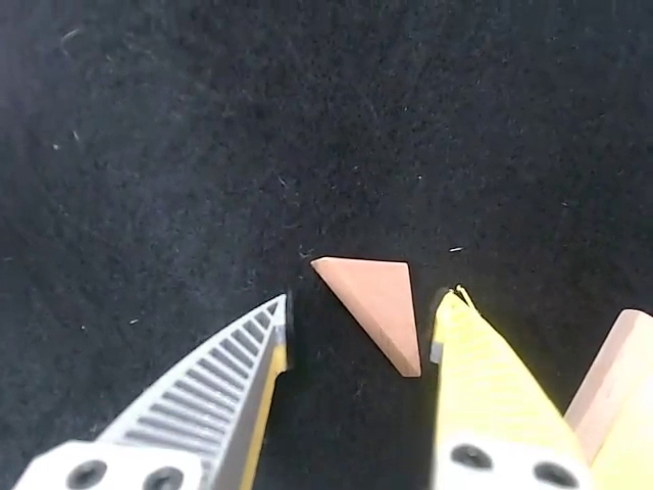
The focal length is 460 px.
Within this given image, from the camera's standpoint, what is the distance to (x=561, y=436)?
0.267 feet

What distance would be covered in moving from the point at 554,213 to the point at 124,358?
16.0cm

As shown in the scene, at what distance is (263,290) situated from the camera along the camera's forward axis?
162mm

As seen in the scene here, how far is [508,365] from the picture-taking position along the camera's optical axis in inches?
4.02

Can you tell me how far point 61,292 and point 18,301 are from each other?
0.01 metres

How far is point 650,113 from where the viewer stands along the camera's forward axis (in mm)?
168

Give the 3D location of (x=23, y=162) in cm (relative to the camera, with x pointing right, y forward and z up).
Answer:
(-10.8, 16.5, 3.0)

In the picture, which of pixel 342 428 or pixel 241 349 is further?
pixel 342 428

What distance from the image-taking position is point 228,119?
0.548 ft

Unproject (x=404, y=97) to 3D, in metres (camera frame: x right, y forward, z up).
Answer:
(0.029, 0.169, 0.055)

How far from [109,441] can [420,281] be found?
0.363 ft

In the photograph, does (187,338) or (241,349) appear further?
(187,338)

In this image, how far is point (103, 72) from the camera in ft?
0.55

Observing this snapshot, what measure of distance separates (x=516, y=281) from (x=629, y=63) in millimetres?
92

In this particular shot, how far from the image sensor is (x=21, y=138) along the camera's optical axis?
166mm

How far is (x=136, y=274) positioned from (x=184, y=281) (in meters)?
0.02

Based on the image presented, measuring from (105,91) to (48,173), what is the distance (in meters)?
0.04

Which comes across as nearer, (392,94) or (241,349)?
(241,349)

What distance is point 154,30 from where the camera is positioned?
0.17 m

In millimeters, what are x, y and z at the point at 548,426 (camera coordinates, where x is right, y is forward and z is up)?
(40, 84, -32)

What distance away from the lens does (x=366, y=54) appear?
17.0 cm
